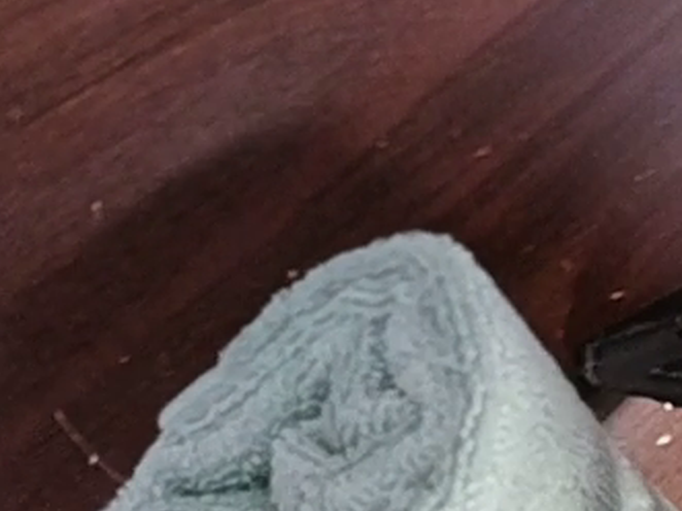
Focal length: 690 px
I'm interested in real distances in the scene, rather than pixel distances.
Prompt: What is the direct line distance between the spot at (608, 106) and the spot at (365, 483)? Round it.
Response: 4 inches

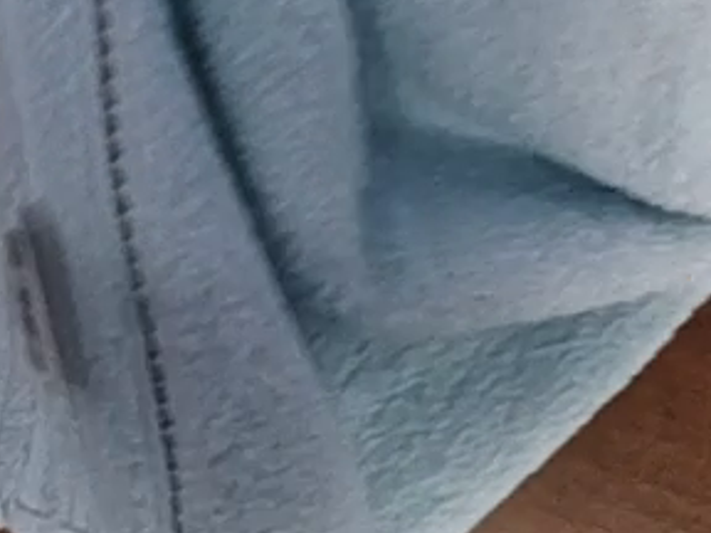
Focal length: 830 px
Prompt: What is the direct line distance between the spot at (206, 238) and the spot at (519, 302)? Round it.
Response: 2 inches

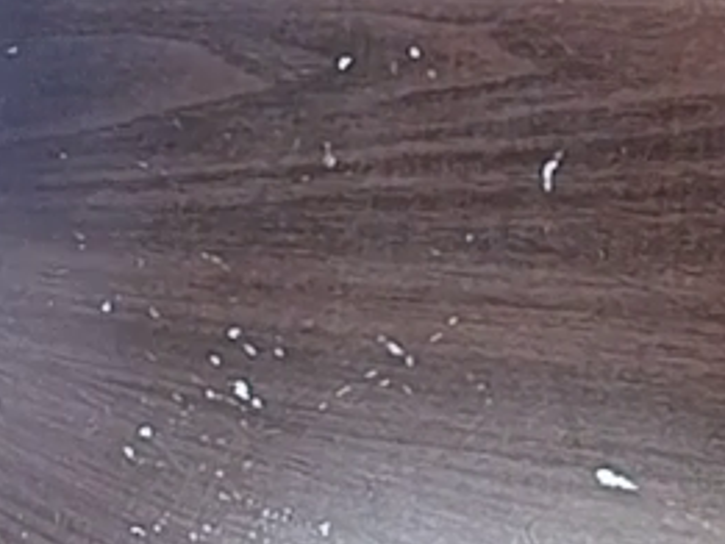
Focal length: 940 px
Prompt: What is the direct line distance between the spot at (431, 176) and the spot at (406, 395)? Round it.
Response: 2 inches

